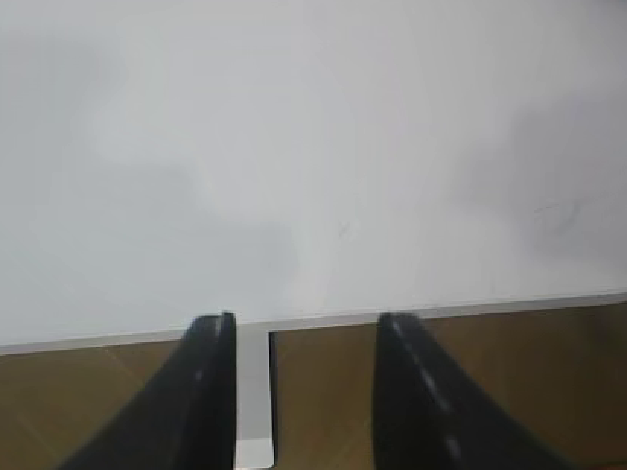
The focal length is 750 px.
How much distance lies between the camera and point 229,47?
14.88 inches

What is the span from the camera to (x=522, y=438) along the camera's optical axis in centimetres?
8.5

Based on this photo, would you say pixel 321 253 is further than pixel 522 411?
No

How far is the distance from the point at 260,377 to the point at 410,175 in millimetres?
753

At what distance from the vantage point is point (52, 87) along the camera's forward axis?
14.96 inches

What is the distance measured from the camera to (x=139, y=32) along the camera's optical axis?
388 millimetres

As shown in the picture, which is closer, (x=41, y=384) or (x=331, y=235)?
(x=331, y=235)

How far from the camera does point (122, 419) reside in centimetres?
8.7

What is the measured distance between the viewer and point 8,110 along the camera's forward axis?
378 mm

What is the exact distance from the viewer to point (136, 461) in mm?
79

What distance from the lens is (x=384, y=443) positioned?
0.110 meters

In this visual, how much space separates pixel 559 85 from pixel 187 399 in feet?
0.999

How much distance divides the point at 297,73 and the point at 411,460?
0.296m

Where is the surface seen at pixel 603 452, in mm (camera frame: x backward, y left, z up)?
(-992, -365, -272)

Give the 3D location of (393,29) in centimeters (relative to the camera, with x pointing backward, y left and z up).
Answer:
(-37.2, -4.0, 10.4)

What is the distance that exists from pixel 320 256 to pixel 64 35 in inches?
7.42

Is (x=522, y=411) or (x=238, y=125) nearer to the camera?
(x=238, y=125)

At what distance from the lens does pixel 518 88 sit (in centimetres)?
35.3

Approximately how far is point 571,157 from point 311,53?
13.4 centimetres

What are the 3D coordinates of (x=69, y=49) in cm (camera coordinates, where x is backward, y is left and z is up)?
(-38.8, 13.0, 9.8)

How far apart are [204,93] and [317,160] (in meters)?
0.070
